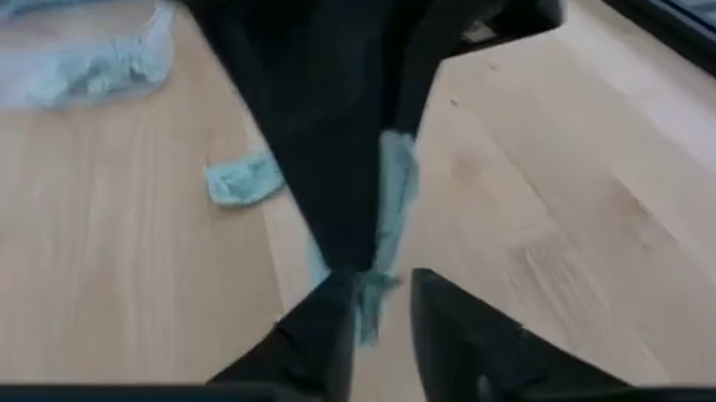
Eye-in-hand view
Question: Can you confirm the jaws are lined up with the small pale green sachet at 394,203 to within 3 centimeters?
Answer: yep

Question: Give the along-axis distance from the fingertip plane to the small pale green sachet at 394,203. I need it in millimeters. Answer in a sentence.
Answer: Looking down the gripper's axis, the fingertips are behind the small pale green sachet at 394,203 by 14 millimeters.

